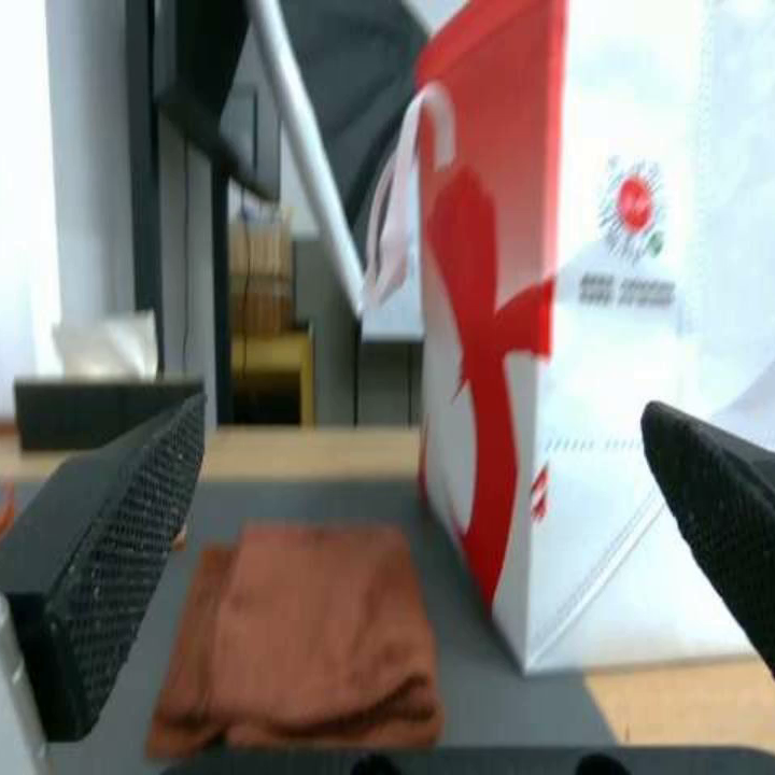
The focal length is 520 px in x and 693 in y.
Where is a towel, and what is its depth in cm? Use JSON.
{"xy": [310, 634], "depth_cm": 30.5}
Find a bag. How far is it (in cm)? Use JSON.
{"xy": [656, 322], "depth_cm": 30.4}
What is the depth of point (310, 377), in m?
3.300
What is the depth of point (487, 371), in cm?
34.6
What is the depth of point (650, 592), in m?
0.331
